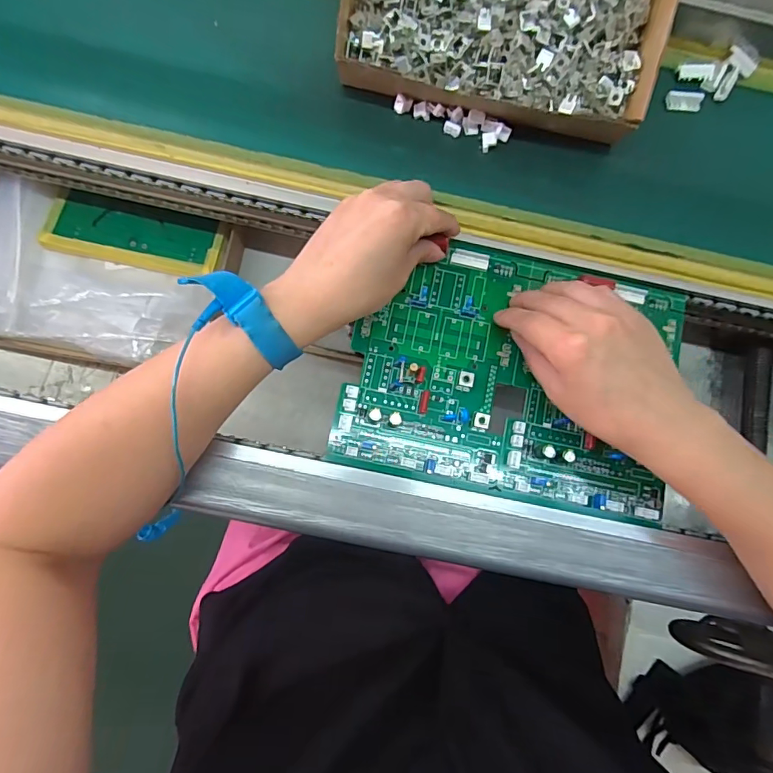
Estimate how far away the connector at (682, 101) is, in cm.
37.7
